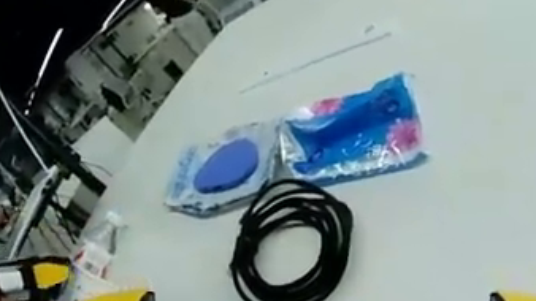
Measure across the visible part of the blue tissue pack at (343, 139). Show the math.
Real size ≈ 13.3 cm
Endpoints: (281, 159), (417, 116)
Apparent size = sqrt((417 - 281)^2 + (159 - 116)^2) = 143 px
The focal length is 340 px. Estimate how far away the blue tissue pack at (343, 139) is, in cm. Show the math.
Depth = focal length * real size / apparent size = 340 * 13.3 / 143 = 31.6 cm
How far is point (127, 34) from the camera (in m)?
4.671
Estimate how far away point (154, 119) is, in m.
0.869
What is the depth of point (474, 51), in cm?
29.9
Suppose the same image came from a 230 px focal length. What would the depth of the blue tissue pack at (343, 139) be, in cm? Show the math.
Depth = focal length * real size / apparent size = 230 * 13.3 / 143 = 21.4 cm
